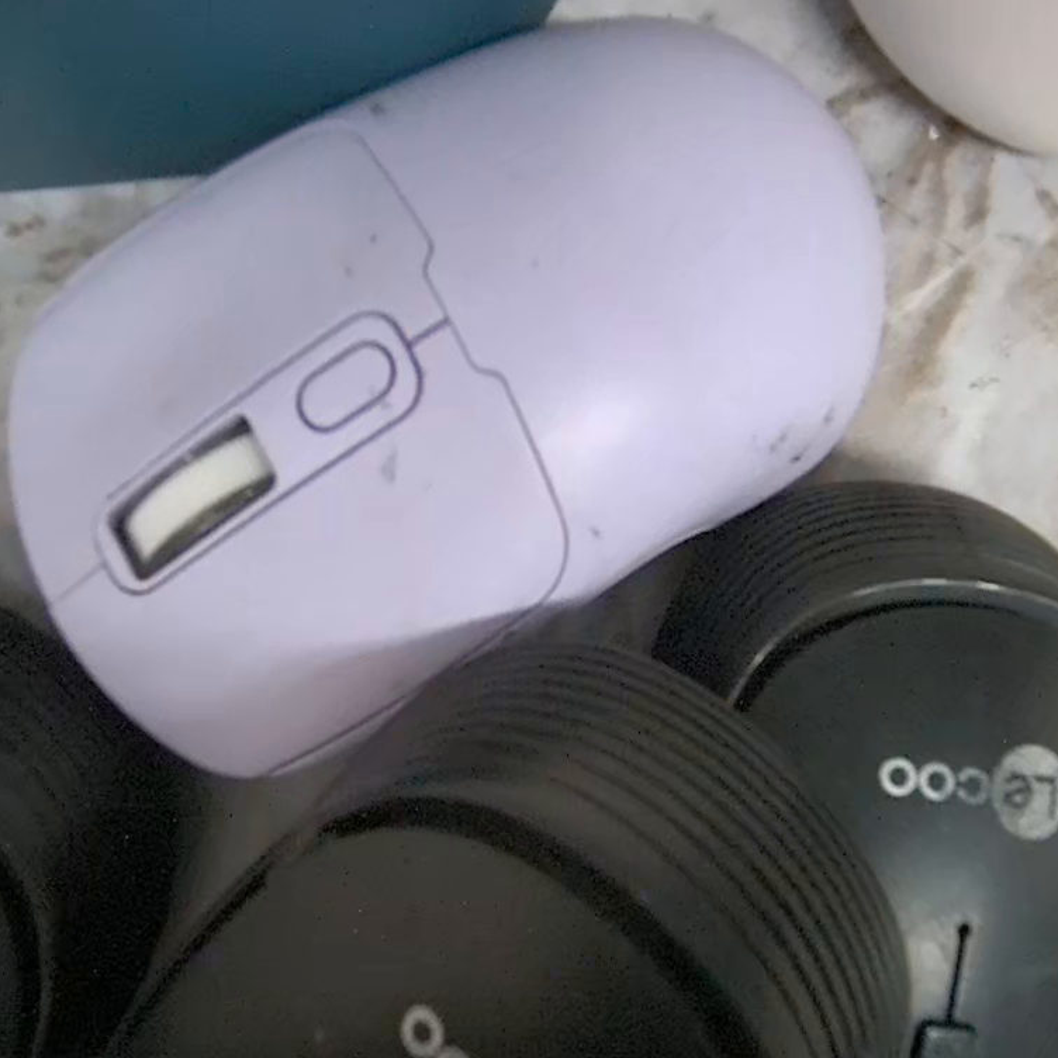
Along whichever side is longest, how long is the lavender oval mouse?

About 0.102 m

